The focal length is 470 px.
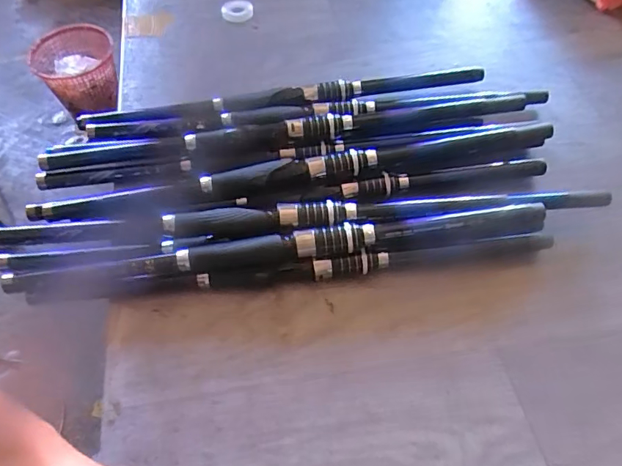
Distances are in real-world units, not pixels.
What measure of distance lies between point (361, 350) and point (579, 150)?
364 mm

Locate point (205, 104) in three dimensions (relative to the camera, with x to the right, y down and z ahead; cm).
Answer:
(-13.5, -16.4, 58.8)

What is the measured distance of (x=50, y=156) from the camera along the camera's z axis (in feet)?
1.73

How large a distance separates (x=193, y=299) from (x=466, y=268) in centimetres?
27.5

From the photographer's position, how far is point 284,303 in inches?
18.29

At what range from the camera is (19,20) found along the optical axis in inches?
73.85

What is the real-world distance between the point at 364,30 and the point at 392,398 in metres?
0.51

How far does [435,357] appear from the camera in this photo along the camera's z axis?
0.44 meters

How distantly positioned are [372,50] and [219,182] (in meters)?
0.31

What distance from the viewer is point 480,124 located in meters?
0.56

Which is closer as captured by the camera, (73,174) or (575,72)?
(73,174)

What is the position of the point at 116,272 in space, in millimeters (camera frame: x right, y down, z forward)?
(-192, 38, 450)

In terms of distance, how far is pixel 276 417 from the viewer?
407 millimetres

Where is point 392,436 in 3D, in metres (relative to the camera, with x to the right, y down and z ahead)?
(0.068, 0.171, 0.403)

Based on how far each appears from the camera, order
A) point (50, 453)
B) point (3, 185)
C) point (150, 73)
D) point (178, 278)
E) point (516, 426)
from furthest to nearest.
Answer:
1. point (3, 185)
2. point (150, 73)
3. point (178, 278)
4. point (516, 426)
5. point (50, 453)

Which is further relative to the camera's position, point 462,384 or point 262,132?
point 262,132

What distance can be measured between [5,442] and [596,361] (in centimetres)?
46.5

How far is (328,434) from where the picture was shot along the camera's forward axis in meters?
0.40

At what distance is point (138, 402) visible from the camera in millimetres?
408

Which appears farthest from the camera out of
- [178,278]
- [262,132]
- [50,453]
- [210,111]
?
[210,111]

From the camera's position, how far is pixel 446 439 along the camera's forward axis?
40.4cm

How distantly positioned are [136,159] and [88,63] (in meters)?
1.19

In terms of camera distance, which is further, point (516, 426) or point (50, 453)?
point (516, 426)
